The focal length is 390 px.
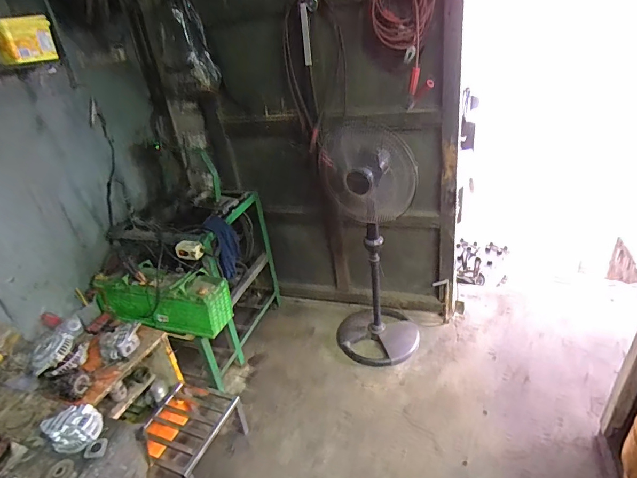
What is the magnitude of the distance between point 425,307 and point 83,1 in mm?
2094

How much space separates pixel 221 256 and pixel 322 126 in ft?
2.45

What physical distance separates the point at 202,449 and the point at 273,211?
117.6 cm

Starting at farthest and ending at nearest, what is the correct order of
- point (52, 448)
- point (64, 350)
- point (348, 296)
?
point (348, 296)
point (64, 350)
point (52, 448)

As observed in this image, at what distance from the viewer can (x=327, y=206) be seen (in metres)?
2.02

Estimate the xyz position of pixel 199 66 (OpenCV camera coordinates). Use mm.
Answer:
(-547, -792, 1772)

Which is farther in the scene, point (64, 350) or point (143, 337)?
point (143, 337)

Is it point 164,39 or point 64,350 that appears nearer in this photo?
point 64,350

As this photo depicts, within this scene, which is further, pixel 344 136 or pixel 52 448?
pixel 344 136

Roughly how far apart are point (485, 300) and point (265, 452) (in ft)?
4.62

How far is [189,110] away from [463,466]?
2.10 m

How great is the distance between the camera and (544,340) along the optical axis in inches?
73.33

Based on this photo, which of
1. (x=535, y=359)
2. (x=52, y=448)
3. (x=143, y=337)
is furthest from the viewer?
(x=535, y=359)

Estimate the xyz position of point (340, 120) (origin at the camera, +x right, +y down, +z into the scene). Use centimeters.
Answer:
(9.9, -53.8, 175.1)

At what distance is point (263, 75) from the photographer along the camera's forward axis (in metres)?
1.87

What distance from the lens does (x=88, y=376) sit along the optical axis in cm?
132.4

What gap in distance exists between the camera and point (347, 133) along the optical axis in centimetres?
147.2

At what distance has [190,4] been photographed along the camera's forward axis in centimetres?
174.6

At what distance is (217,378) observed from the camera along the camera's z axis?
1824 millimetres

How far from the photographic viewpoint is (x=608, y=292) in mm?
2180

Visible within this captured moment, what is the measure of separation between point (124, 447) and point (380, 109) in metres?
1.53

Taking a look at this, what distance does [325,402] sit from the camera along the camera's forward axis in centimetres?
175.3

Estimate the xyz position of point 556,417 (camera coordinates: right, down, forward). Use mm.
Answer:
(948, 712, 1538)
